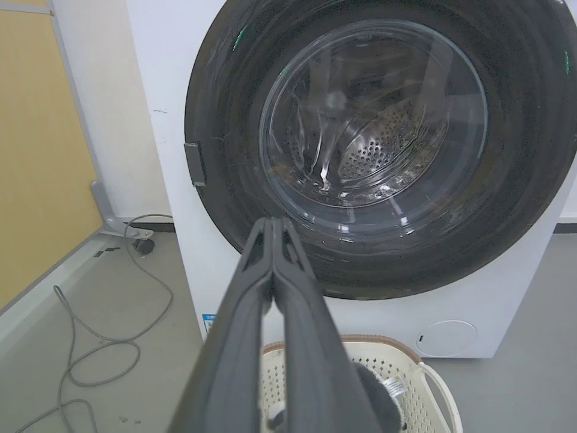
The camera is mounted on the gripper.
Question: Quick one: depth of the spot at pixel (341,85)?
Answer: 39.5cm

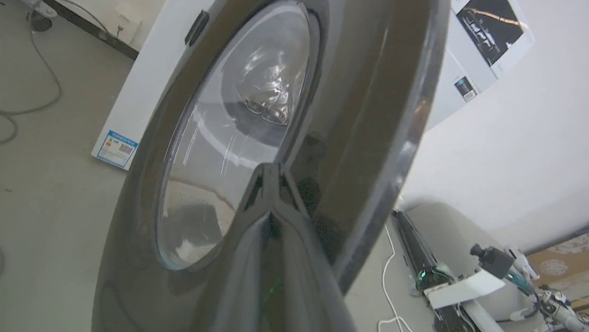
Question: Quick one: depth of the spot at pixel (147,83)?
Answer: 49.1cm

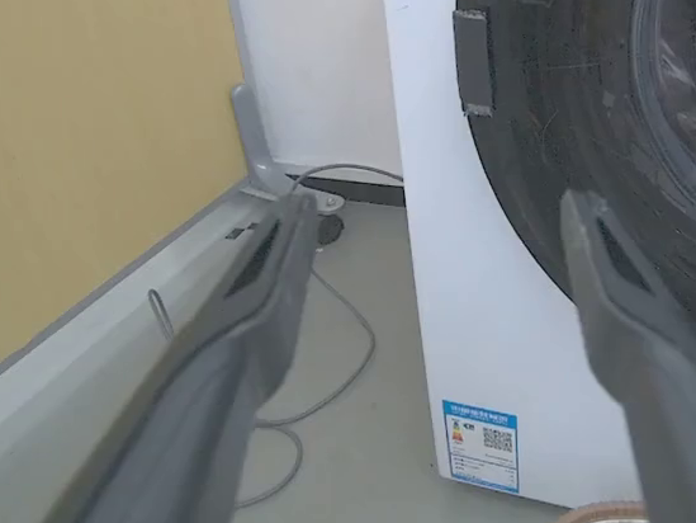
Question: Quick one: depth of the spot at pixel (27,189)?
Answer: 80.1cm

